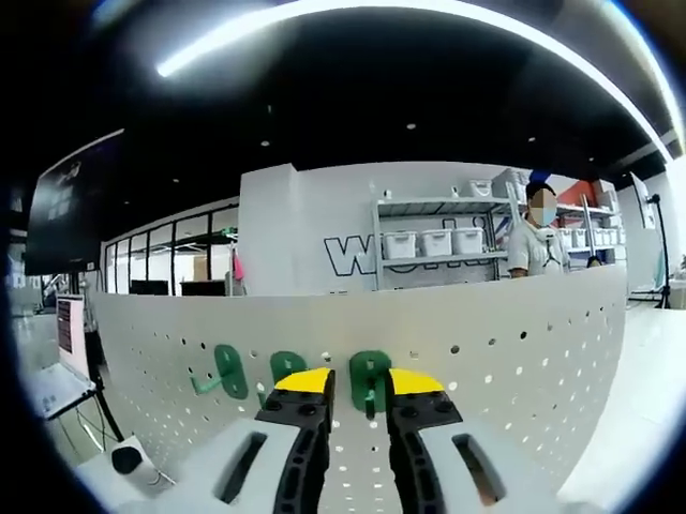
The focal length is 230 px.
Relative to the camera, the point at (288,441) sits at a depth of 5 centimeters.
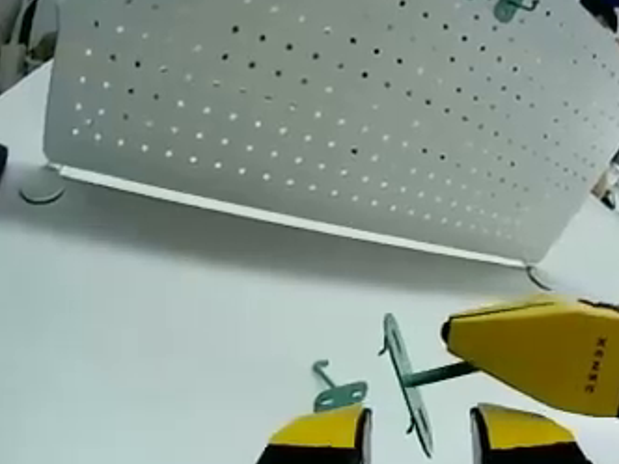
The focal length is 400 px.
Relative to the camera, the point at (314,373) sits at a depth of 28 centimeters.
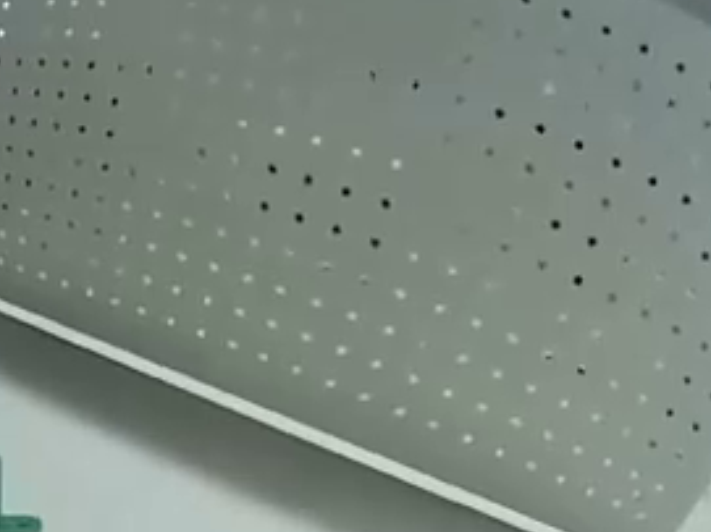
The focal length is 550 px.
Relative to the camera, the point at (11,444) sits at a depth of 28 centimeters.
